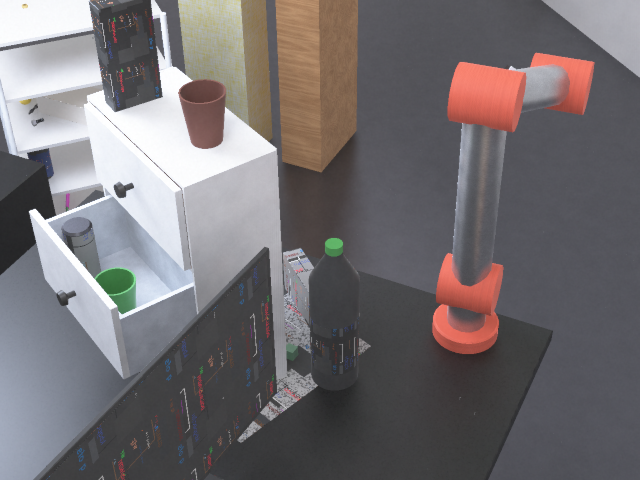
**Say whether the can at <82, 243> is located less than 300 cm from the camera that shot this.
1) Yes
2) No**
1

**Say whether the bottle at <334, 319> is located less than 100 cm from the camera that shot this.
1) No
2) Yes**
1

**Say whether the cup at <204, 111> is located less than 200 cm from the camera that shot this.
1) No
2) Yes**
2

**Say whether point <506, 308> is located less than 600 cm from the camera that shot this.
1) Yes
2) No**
1

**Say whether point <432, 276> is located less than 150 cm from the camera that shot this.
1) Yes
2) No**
2

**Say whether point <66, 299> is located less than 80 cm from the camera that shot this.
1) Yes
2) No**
2

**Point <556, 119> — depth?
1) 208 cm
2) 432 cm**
2

